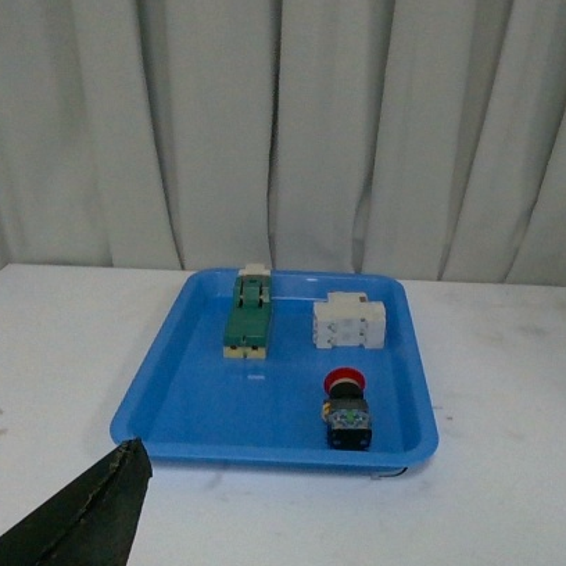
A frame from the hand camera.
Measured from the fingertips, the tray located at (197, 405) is 43.0 centimetres away.
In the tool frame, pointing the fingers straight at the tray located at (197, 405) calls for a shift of 11.5 centimetres left and 24.8 centimetres down.
